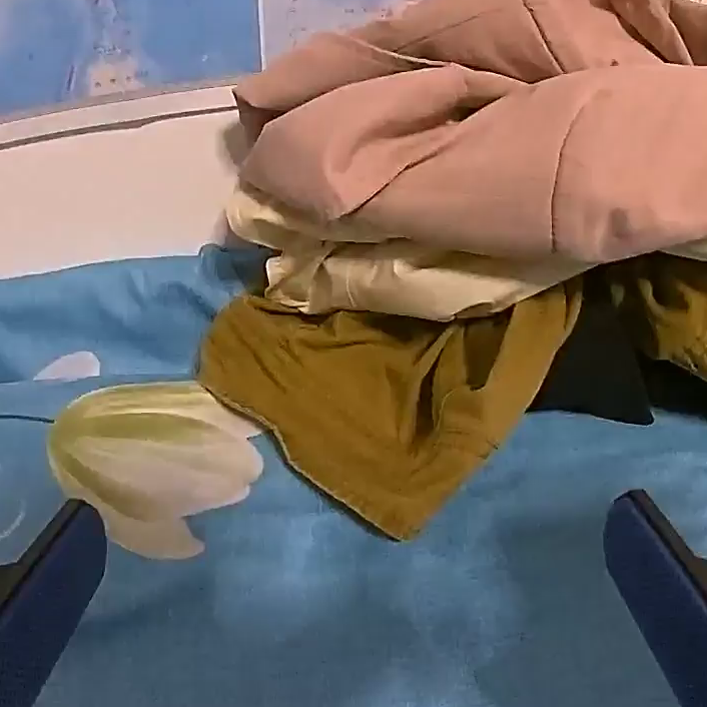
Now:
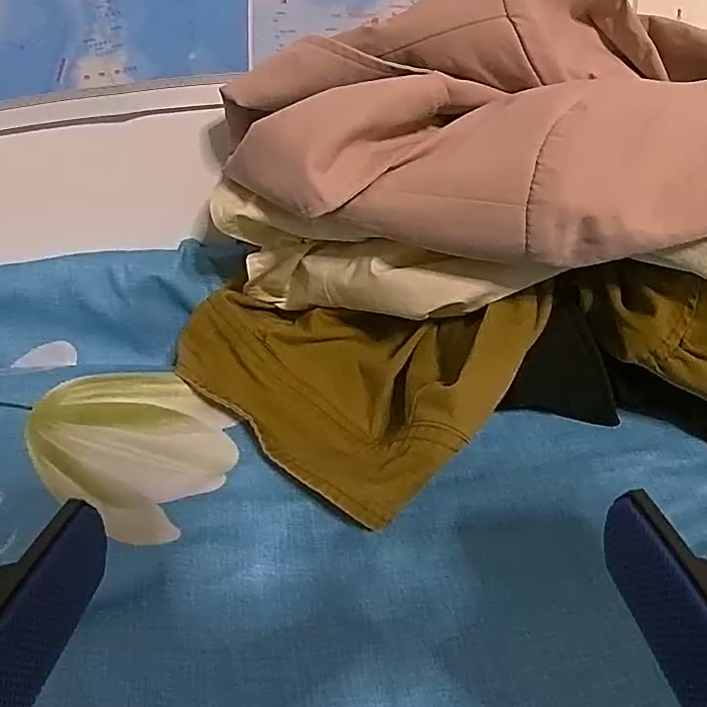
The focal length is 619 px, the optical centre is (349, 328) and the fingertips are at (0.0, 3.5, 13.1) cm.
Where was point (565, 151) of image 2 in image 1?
[589, 142]
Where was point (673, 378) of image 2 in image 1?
out of view
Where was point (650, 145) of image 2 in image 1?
[677, 133]
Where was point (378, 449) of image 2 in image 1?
[405, 456]
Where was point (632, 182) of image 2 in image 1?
[660, 172]
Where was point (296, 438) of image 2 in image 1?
[322, 446]
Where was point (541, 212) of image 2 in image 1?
[567, 206]
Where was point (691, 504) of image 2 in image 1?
out of view
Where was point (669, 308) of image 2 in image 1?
[702, 303]
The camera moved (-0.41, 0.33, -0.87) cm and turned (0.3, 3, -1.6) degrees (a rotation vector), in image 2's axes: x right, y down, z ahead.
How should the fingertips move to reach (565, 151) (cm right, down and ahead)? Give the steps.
Match in image 1: (589, 142)
Lens distortion: too large to triangulate
Depth by eye ≈ 23.5 cm
Right of the camera ≈ 8.8 cm
Down from the camera ≈ -7.2 cm
From the fingertips = (right, down, depth) - fingertips = (8.8, -7.2, 23.5) - (0.0, 3.5, 13.1) = (8.8, -10.7, 10.4) cm
Would the fingertips close on that exact spot? no
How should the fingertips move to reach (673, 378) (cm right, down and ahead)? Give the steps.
Match in image 1: out of view, so can't triangulate
Depth by eye ≈ 27.0 cm
Right of the camera ≈ 15.7 cm
Down from the camera ≈ 2.4 cm
From the fingertips = (right, down, depth) - fingertips = (15.7, 2.4, 27.0) - (0.0, 3.5, 13.1) = (15.7, -1.1, 13.9) cm
Would the fingertips close on that exact spot? no
